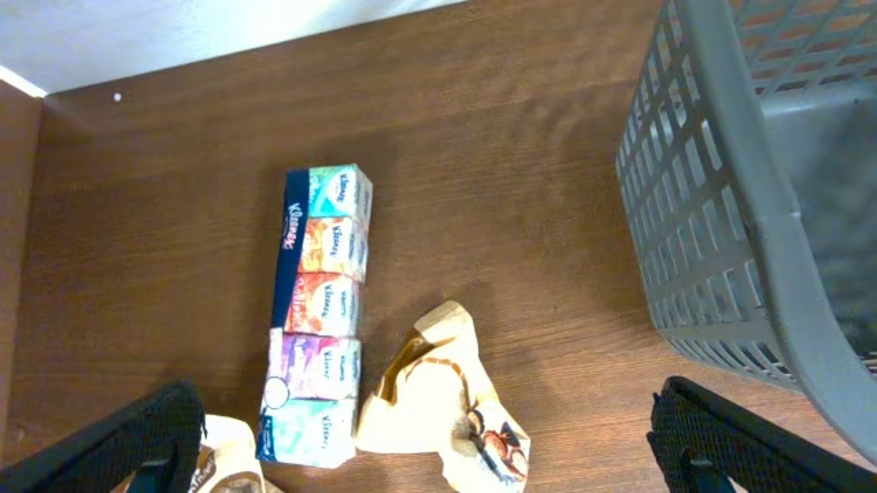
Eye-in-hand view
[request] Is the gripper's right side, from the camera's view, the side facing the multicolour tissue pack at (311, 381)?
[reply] No
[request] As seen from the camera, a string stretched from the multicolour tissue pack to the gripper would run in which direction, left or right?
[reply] Right
